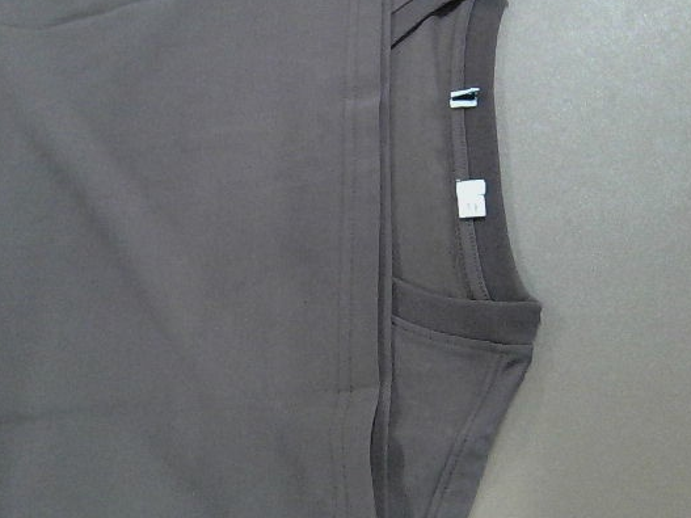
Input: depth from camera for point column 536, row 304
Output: 26.3 cm
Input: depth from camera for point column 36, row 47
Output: 42.7 cm
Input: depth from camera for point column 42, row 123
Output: 40.0 cm
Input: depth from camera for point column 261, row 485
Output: 28.2 cm
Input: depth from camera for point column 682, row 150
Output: 26.9 cm
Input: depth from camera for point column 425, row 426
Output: 26.7 cm
